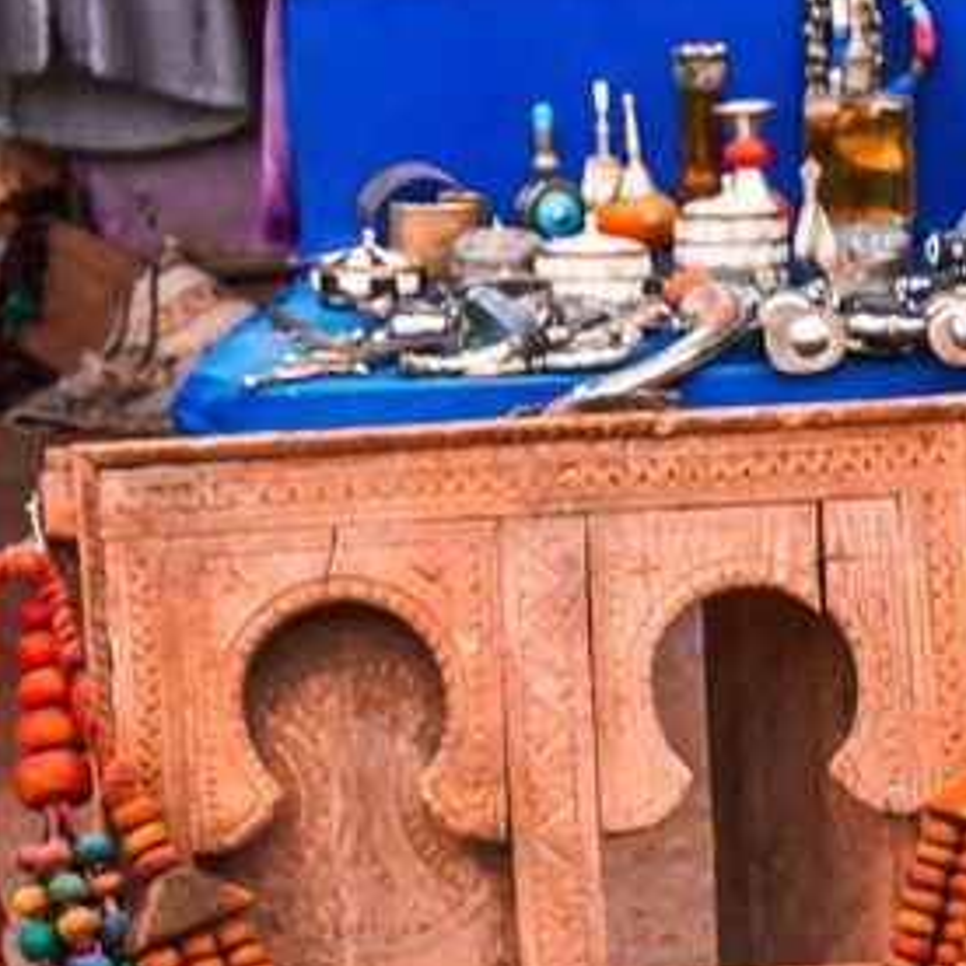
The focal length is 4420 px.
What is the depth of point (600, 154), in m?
4.531
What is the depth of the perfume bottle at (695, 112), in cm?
459.8
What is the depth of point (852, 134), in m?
4.496
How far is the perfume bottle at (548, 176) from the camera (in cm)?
449.2
